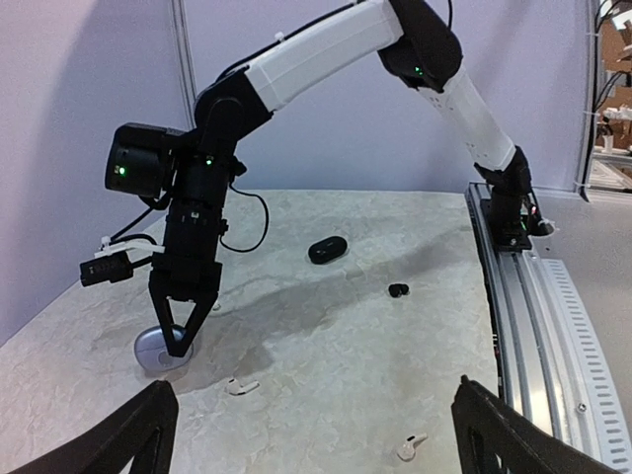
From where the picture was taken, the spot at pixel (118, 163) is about 272 millimetres away.
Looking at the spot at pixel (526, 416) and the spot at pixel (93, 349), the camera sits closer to the spot at pixel (526, 416).
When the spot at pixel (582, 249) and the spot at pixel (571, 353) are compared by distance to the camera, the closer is the spot at pixel (571, 353).
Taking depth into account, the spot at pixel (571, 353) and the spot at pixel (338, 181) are 671 millimetres apart.
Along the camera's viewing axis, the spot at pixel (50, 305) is 472 millimetres out.
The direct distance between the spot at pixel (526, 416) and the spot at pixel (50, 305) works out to 717 millimetres.
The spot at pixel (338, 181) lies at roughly 857 millimetres from the camera.
